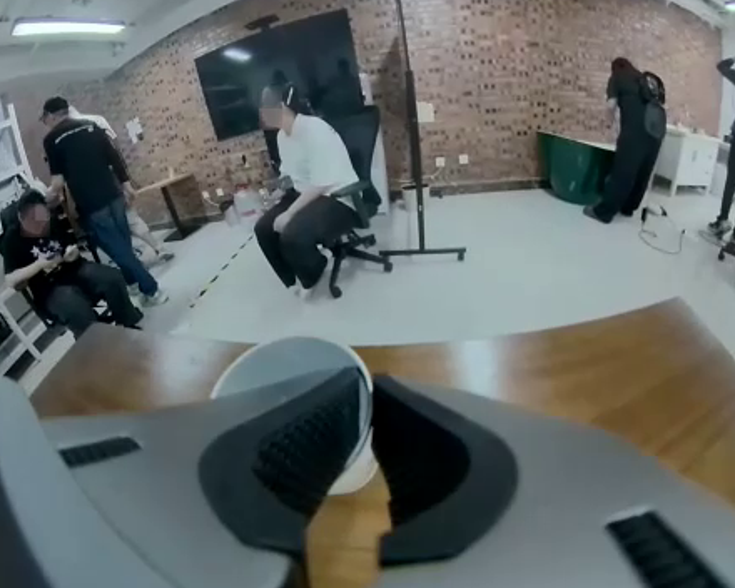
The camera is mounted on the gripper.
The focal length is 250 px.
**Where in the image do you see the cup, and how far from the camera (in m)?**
(x=276, y=375), 0.13 m

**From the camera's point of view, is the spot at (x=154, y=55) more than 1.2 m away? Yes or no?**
yes

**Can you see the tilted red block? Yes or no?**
no

